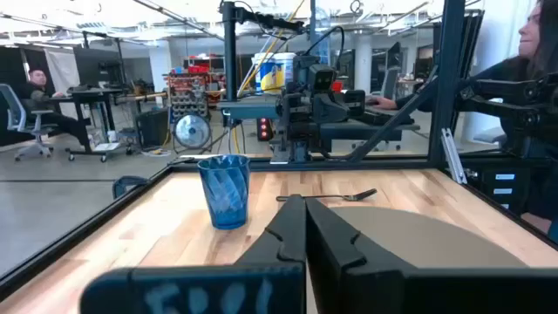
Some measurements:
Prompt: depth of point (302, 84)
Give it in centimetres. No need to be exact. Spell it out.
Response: Fifty-seven centimetres

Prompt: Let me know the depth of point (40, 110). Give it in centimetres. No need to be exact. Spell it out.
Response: Three hundred twelve centimetres

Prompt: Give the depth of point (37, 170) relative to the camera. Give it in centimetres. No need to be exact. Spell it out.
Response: Two hundred ninety-three centimetres

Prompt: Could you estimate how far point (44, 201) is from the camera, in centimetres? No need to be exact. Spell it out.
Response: Two hundred thirty centimetres

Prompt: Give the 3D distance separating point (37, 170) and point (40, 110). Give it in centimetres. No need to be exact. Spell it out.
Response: Seventy-one centimetres

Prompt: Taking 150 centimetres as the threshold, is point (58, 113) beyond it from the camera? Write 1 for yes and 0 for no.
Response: 1

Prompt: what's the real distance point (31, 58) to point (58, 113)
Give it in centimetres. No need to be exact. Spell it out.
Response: Seventy-three centimetres

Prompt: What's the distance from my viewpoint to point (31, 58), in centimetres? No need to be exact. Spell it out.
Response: Three hundred twenty centimetres

